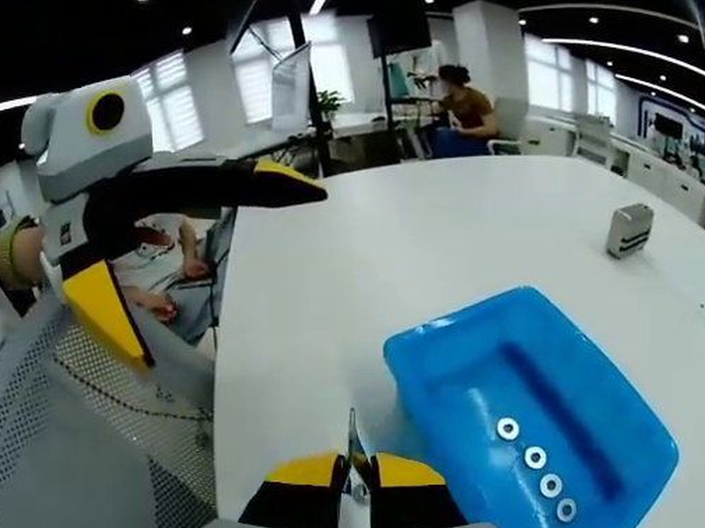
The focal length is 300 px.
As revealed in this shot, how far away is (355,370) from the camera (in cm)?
21.0

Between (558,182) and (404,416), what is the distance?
25.70 inches

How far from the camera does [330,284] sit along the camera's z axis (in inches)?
12.15

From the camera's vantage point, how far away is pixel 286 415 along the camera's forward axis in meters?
0.18

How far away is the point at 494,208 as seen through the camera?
42.9cm

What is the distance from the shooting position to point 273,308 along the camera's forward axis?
28.9 cm

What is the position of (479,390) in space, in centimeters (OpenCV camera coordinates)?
(8.7, 8.4, 17.5)

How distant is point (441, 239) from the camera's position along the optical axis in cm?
36.0

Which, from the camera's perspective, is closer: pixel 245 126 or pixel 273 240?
pixel 273 240

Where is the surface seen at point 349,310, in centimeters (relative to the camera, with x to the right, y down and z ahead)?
(-0.3, 4.3, 26.9)

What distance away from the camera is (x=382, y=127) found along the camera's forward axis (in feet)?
6.29

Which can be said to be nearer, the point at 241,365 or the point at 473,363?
the point at 473,363

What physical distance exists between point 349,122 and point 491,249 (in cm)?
214.2

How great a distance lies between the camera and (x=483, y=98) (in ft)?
5.37

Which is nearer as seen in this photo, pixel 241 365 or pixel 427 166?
pixel 241 365

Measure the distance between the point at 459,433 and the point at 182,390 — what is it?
0.699 ft

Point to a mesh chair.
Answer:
(70, 444)

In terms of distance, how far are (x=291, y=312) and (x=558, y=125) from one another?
309.2cm
